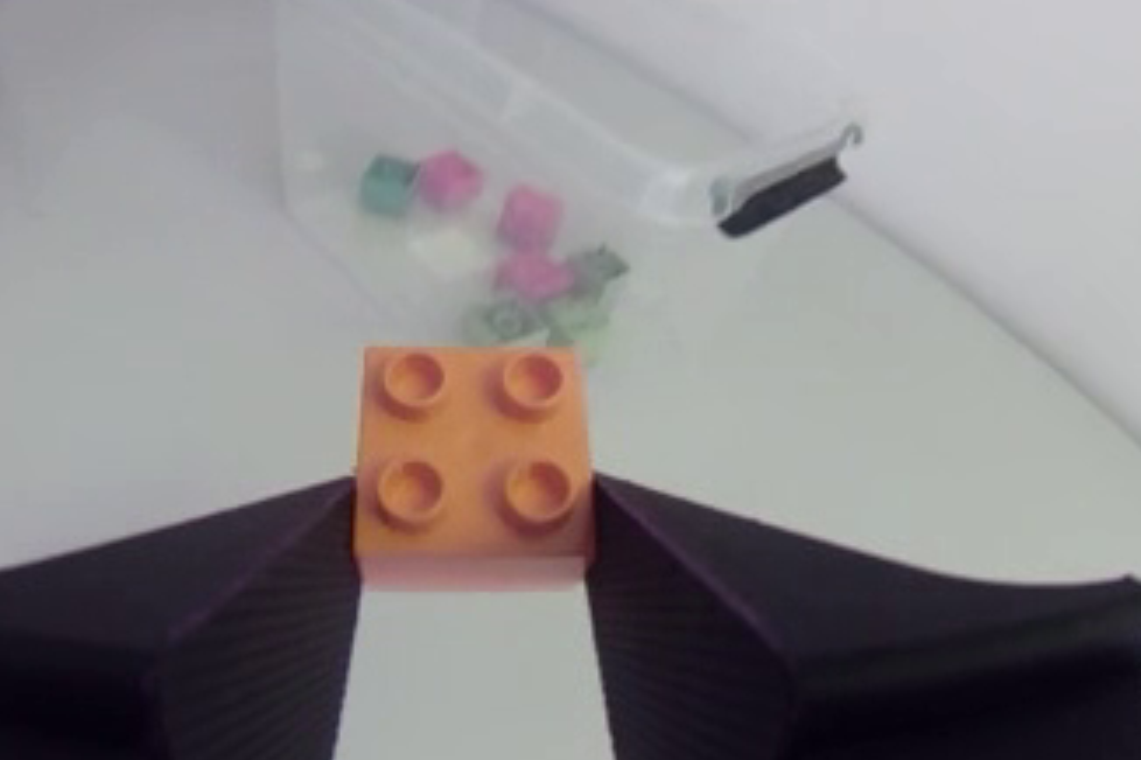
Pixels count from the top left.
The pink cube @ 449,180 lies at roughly 32.8 centimetres from the camera.
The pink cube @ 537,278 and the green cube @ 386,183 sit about 9.9 centimetres from each other.
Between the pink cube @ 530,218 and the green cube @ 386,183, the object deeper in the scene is the green cube.
